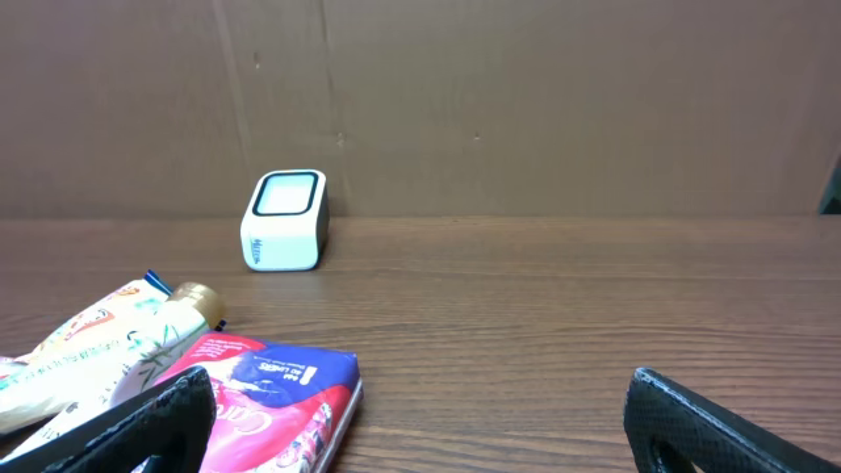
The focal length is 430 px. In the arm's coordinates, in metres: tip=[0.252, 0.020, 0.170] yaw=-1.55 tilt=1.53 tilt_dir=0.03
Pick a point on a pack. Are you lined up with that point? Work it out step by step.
Pack: pixel (264, 386)
Spot straight below the gripper: below the picture
Error right in the picture ≈ -0.101 m
Error up in the picture ≈ 0.124 m
Picture right, in the arm's axes = (cos(yaw), sin(yaw)) = (cos(-1.55), sin(-1.55)) = (0.021, -1.000)
Picture up, in the arm's axes = (-sin(yaw), cos(yaw)) = (1.000, 0.021)
Move = error right × picture right + error up × picture up = -0.101 × (0.021, -1.000) + 0.124 × (1.000, 0.021) = (0.122, 0.104) m
New position = tip + move = (0.252, 0.020) + (0.122, 0.104) = (0.374, 0.124) m
Length of the move = √(0.122² + 0.104²) = 0.160 m
Lined up (within 0.02 m)? 0.160 ≥ 0.02, so no
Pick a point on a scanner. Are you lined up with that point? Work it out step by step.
Scanner: pixel (283, 218)
Spot straight below the gripper: below the picture
Error right in the picture ≈ -0.165 m
Error up in the picture ≈ 0.381 m
Picture right, in the arm's axes = (cos(yaw), sin(yaw)) = (cos(-1.55), sin(-1.55)) = (0.021, -1.000)
Picture up, in the arm's axes = (-sin(yaw), cos(yaw)) = (1.000, 0.021)
Move = error right × picture right + error up × picture up = -0.165 × (0.021, -1.000) + 0.381 × (1.000, 0.021) = (0.378, 0.173) m
New position = tip + move = (0.252, 0.020) + (0.378, 0.173) = (0.630, 0.193) m
Length of the move = √(0.378² + 0.173²) = 0.416 m
Lined up (within 0.02 m)? 0.416 ≥ 0.02, so no
